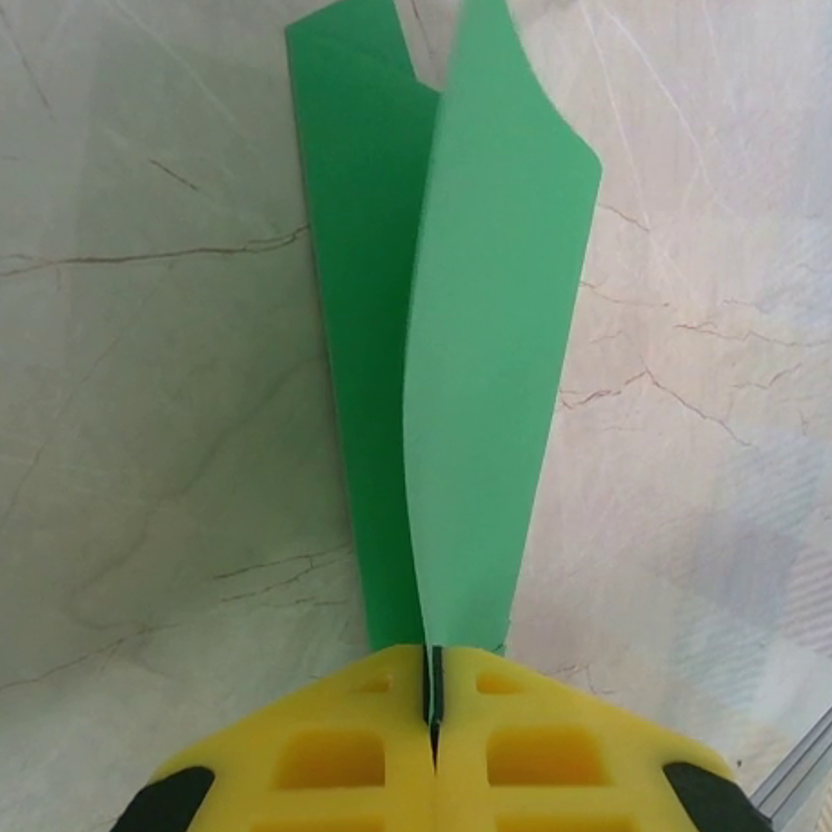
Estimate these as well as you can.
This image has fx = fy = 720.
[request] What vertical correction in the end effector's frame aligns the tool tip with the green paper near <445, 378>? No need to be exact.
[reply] You'd move 3 cm up.
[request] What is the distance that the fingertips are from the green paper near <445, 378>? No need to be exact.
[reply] 5 cm from the fingertips.
